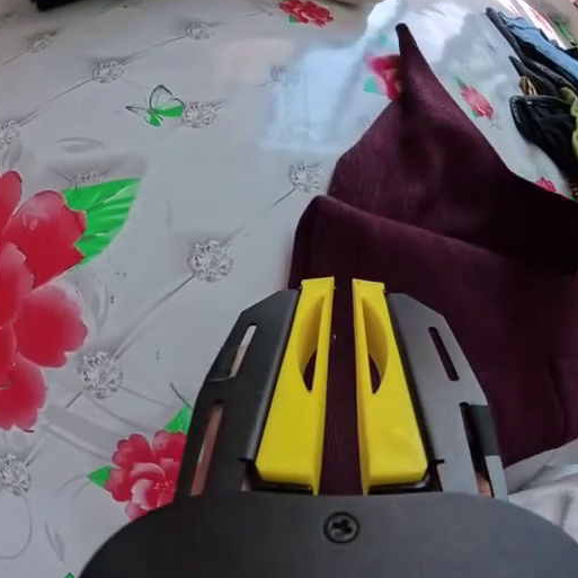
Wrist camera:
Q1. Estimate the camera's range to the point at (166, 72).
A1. 9.4 inches

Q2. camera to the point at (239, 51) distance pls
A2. 10.5 inches

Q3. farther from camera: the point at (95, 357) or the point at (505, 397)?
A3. The point at (505, 397)

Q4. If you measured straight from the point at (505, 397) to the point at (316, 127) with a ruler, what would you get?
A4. 11.9 inches

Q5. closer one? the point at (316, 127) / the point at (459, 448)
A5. The point at (459, 448)

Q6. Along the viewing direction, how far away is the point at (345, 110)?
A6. 11.3 inches

